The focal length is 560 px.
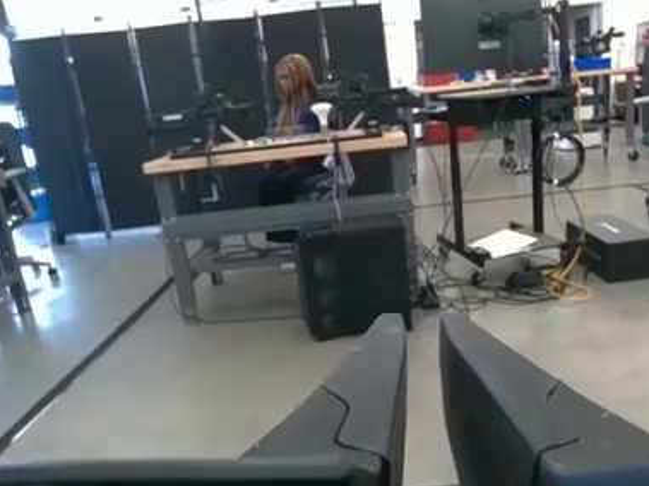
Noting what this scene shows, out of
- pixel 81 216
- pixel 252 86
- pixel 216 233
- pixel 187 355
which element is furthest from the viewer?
pixel 81 216

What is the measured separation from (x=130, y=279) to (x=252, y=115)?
141.6 centimetres

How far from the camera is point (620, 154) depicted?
17.016 ft

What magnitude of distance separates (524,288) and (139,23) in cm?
326.7

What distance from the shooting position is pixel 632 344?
203.4 centimetres

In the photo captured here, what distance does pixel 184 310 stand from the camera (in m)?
2.871

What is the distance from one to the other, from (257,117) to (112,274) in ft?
5.146

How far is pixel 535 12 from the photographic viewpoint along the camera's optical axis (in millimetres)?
2753

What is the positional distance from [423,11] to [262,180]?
1197mm

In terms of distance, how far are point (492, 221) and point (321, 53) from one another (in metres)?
1.685

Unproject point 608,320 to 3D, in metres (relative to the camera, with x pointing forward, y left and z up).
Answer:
(2.263, -1.213, -0.333)

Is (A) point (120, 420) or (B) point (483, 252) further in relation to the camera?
(B) point (483, 252)

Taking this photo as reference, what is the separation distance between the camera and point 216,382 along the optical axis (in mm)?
2212

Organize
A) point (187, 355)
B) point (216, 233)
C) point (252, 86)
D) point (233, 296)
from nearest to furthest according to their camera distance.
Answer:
point (187, 355)
point (216, 233)
point (233, 296)
point (252, 86)

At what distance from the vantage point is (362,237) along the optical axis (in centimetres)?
238.7

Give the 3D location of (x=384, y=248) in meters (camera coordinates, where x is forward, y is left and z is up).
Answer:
(2.402, -0.263, -0.026)

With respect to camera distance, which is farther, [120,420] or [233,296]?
[233,296]

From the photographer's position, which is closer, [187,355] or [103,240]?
[187,355]

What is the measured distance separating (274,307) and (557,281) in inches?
56.56

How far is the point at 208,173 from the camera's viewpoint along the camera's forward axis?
2709 millimetres

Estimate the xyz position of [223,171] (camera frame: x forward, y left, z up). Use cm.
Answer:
(268.2, 46.8, 33.5)

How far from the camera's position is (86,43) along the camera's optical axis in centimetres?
424.9

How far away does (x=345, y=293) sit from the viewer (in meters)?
2.433
